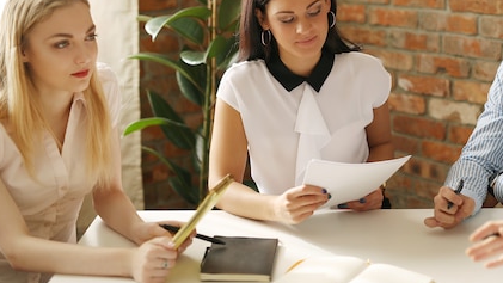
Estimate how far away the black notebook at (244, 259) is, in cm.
168.7
